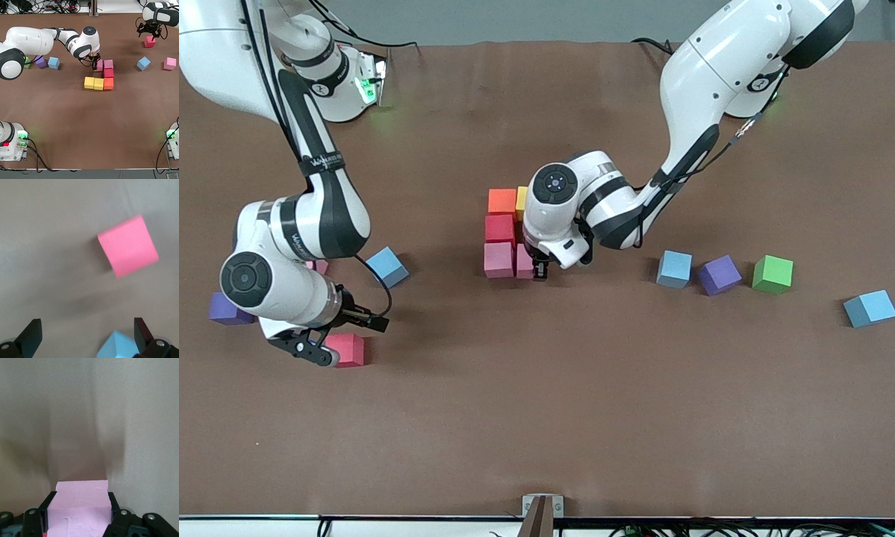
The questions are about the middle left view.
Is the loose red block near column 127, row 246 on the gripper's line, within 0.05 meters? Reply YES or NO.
NO.
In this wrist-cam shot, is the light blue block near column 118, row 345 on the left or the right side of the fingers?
Right.
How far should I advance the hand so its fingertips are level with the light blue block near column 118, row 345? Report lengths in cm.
About 8.1 centimeters.
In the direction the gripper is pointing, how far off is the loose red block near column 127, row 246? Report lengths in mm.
About 41 millimeters.
